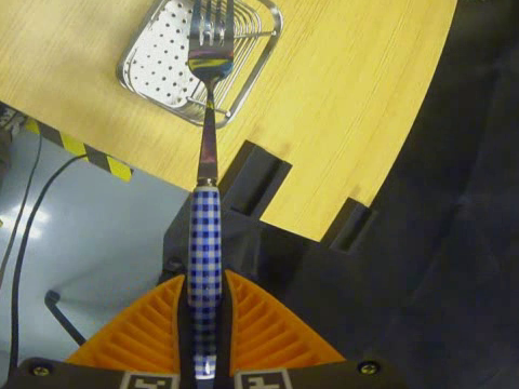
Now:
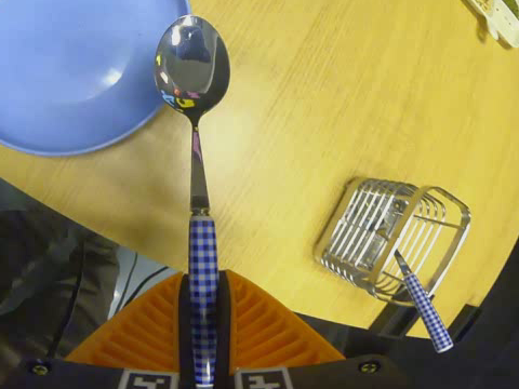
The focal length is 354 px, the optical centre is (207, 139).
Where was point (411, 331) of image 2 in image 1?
[267, 214]
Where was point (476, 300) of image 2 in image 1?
[362, 196]
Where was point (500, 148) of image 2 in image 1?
[374, 16]
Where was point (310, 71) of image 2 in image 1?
out of view
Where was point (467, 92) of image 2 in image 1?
out of view
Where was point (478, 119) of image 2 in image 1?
out of view
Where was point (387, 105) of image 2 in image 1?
out of view
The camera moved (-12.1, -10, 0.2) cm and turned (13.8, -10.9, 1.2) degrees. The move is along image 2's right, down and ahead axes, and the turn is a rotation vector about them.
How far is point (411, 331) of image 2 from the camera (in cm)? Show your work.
Same point in image 1: (267, 214)
Lens distortion: too large to triangulate
Depth ≈ 32.3 cm
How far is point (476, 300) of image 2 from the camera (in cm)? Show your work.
Same point in image 1: (362, 196)
Lens distortion: too large to triangulate
Depth ≈ 34.6 cm
